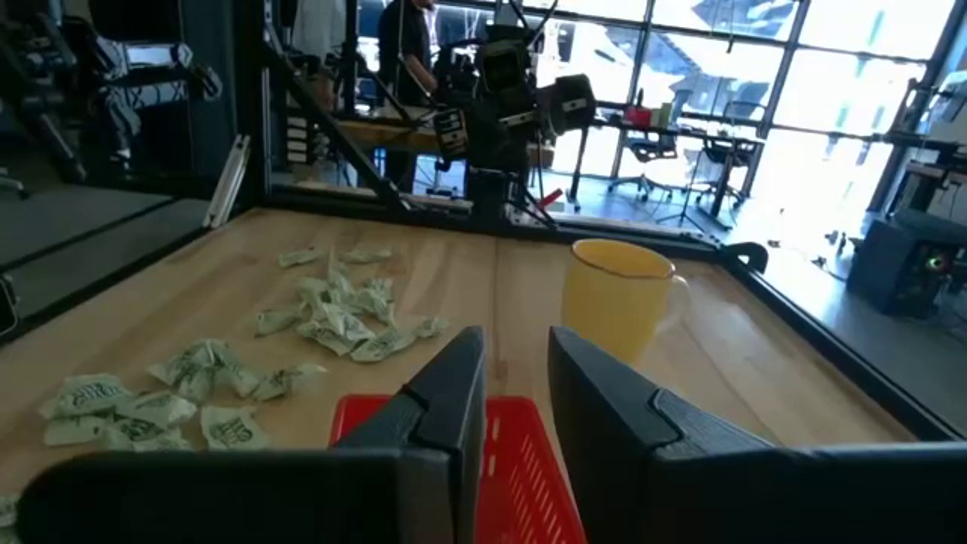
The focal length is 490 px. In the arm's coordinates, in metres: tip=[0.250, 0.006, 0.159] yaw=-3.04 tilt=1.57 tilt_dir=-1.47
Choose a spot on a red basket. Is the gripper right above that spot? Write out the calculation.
Red basket: at (525, 506)
Where the gripper would land: below the image
Gap right in the image ≈ 0.026 m
Gap up in the image ≈ 0.106 m
Image right, in the arm's axes = (cos(yaw), sin(yaw)) = (cos(-3.04), sin(-3.04)) = (-0.995, -0.101)
Image up, in the arm's axes = (-sin(yaw), cos(yaw)) = (0.101, -0.995)
Move = gap right × image right + gap up × image up = 0.026 × (-0.995, -0.101) + 0.106 × (0.101, -0.995) = (-0.015, -0.108) m
Goal = tip + move = (0.250, 0.006) + (-0.015, -0.108) = (0.235, -0.102) m
Length of the move = √((-0.015)² + (-0.108)²) = 0.109 m
Lined up (within 0.02 m)? 0.109 ≥ 0.02, so no
